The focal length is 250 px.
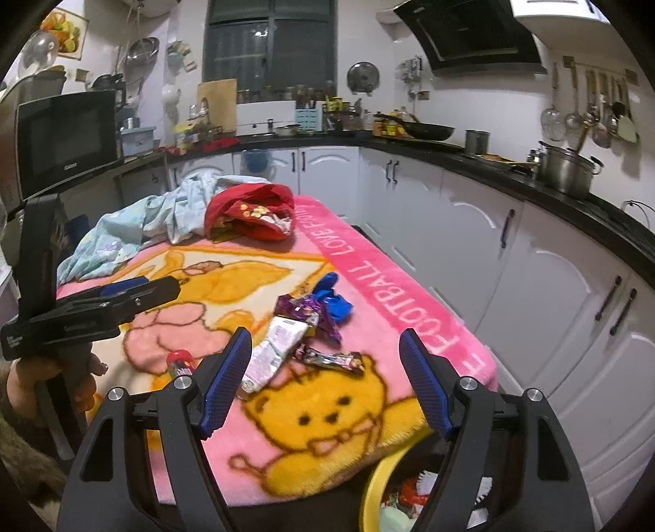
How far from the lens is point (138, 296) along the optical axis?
0.130 metres

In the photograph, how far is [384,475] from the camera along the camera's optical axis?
0.197 metres

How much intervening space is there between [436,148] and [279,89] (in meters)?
1.448

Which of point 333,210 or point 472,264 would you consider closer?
point 472,264

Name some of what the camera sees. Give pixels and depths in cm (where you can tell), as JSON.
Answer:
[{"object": "blue scrap", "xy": [332, 301]}, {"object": "dark foil wrapper", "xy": [332, 360], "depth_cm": 27.0}, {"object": "yellow bin", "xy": [379, 483]}]

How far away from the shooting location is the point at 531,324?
54.7 centimetres

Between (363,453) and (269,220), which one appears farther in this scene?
(269,220)

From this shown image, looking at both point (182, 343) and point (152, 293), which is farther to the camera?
point (182, 343)

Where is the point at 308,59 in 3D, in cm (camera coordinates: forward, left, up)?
(160.9, 14.6, 180.8)

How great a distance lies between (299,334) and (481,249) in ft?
2.426

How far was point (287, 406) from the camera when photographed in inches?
9.06

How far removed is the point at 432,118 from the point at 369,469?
6.496 ft

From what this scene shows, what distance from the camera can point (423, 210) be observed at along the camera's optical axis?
3.408 ft

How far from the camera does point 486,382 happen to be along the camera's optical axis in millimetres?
254

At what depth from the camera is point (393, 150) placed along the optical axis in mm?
1175

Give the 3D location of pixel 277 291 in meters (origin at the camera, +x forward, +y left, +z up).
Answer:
(0.397, 0.077, -0.036)

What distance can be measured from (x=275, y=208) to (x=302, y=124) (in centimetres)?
166.4

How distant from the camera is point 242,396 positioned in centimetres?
23.1
